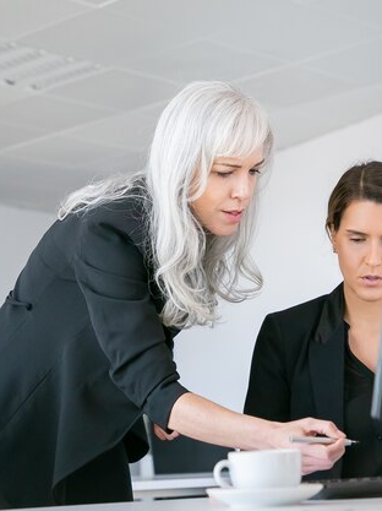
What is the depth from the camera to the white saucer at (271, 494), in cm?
128.3
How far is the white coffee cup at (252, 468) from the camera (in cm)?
129.5
